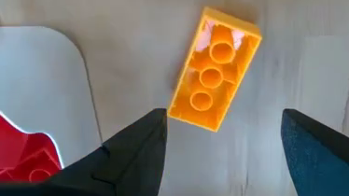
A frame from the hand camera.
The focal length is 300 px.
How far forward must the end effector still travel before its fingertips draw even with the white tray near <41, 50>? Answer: Roughly 0.054 m.
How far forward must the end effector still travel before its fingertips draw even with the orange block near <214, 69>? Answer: Roughly 0.060 m.
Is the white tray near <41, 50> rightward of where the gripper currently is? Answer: no
